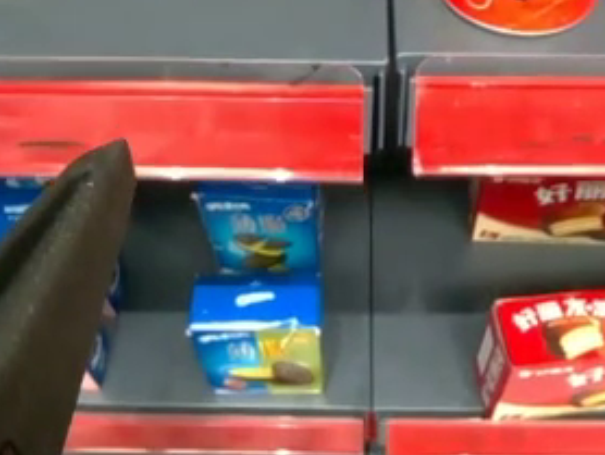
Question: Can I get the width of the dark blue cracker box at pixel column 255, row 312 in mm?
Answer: 89 millimetres

